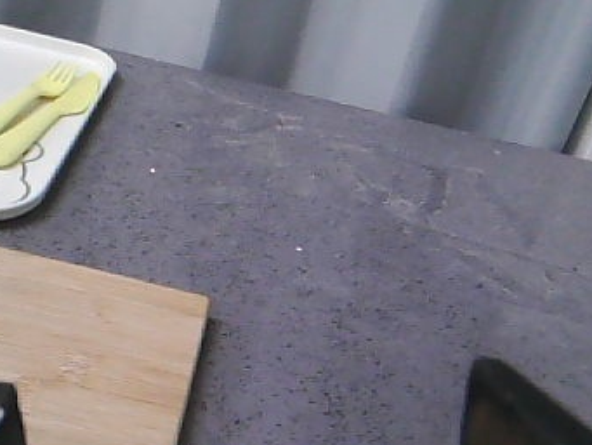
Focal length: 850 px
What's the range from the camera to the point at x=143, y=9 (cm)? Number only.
74.4
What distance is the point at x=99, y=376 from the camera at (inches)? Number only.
14.7
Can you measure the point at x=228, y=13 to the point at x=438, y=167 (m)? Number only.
0.224
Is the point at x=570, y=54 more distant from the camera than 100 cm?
No.
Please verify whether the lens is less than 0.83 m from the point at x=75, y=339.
Yes.
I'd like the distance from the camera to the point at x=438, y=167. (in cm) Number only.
67.4
